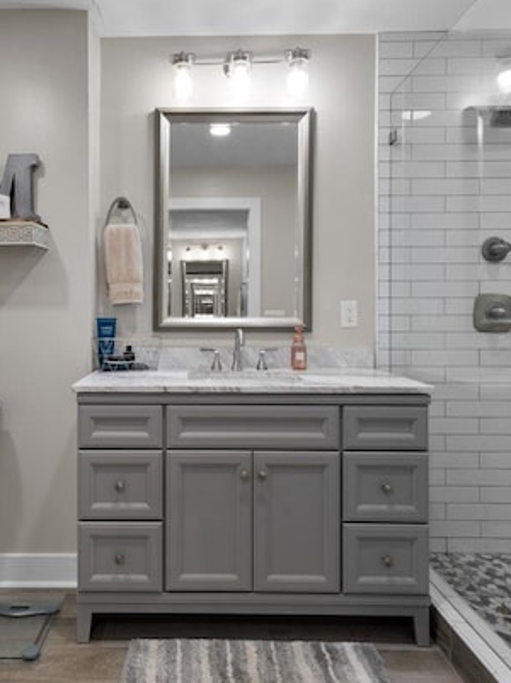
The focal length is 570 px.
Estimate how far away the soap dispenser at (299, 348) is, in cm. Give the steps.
Endpoints: (298, 325), (298, 371)
Physical size ~ 19.8 cm
Size in the image = 371 - 325 = 46 px
Depth = focal length * physical size / size in the image = 570 * 19.8 / 46 = 245.3 cm
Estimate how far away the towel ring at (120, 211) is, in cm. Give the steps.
Endpoints: (104, 220), (138, 220)
Physical size ~ 15.4 cm
Size in the image = 138 - 104 = 34 px
Depth = focal length * physical size / size in the image = 570 * 15.4 / 34 = 258.2 cm
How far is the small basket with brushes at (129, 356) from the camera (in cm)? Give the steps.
Endpoints: (95, 354), (161, 352)
Physical size ~ 28.5 cm
Size in the image = sqrt((161 - 95)**2 + (354 - 352)**2) = 66 px
Depth = focal length * physical size / size in the image = 570 * 28.5 / 66 = 246.1 cm
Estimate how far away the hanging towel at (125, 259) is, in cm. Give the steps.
Endpoints: (121, 222), (125, 304)
Physical size ~ 35.3 cm
Size in the image = sqrt((125 - 121)**2 + (304 - 222)**2) = 82 px
Depth = focal length * physical size / size in the image = 570 * 35.3 / 82 = 245.4 cm
